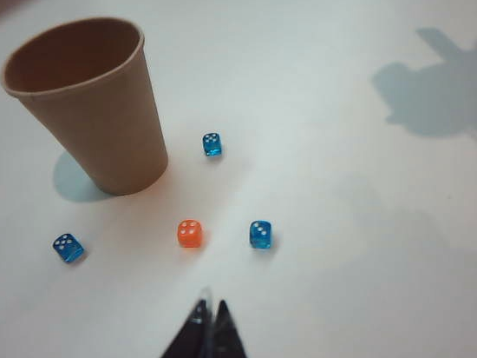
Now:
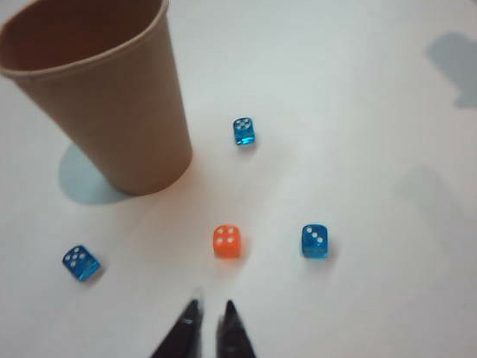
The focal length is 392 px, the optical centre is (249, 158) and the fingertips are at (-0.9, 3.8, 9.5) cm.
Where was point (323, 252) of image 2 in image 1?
[267, 243]
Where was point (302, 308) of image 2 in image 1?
[245, 287]
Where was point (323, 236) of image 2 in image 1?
[266, 230]
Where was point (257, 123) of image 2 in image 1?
[223, 137]
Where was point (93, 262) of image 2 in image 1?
[78, 248]
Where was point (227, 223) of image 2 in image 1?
[190, 218]
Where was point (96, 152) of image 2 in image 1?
[84, 157]
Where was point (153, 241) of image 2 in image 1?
[130, 233]
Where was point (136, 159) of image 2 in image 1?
[117, 164]
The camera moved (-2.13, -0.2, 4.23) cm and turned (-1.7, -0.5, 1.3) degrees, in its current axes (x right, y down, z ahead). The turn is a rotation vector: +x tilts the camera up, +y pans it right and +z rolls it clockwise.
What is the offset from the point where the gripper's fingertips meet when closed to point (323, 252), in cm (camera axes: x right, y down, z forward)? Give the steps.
In image 1: (267, 243)
Lens distortion: small
Corrected for the turn = (267, 243) rotated by (1.7, 0.5, -1.3) degrees = (272, 230)
Parallax in x = 272 − 323 = -51 px
Pixels from centre = 272 − 249 = 23 px
Depth = (focal length × move right − pixels from centre × move ahead) / parallax = (392 × (-2.13) − 23 × 4.23) / (-51) = (-834.96 − 97.29) / (-51) = -932.25 / (-51) = 18.3 cm
Right of the camera = (x − centre x) × depth / focal length = (323 − 249) × 18.3 / 392 = 3.5 cm
Down from the camera = (y − centre y) × depth / focal length = (252 − 158) × 18.3 / 392 = 4.4 cm
Offset = (right, down, depth) − fingertips = (3.5, 4.4, 18.3) − (-0.9, 3.8, 9.5) = (4.4, 0.6, 8.8) cm
Between the fingers? no
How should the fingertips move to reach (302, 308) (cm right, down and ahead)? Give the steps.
In image 1: (245, 287)
Lens distortion: small
Corrected for the turn = (245, 287) rotated by (1.7, 0.5, -1.3) degrees = (251, 274)
Parallax in x = 251 − 302 = -51 px
Pixels from centre = 251 − 249 = 2 px
Depth = (focal length × move right − pixels from centre × move ahead) / parallax = (392 × (-2.13) − 2 × 4.23) / (-51) = (-834.96 − 8.46) / (-51) = -843.42 / (-51) = 16.5 cm
Right of the camera = (x − centre x) × depth / focal length = (302 − 249) × 16.5 / 392 = 2.2 cm
Down from the camera = (y − centre y) × depth / focal length = (308 − 158) × 16.5 / 392 = 6.3 cm
Offset = (right, down, depth) − fingertips = (2.2, 6.3, 16.5) − (-0.9, 3.8, 9.5) = (3.1, 2.5, 7.0) cm
Between the fingers? no
